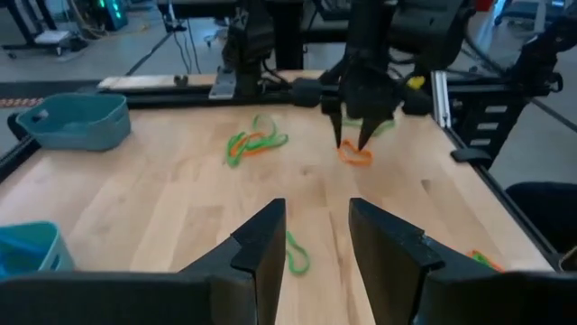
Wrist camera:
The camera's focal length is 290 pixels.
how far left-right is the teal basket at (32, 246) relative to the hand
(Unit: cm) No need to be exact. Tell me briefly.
About 28 cm to the left, I think.

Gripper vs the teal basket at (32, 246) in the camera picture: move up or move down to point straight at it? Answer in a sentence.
It has to go down to point at the teal basket at (32, 246).

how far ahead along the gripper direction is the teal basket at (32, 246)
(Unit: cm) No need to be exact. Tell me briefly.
Approximately 16 cm.

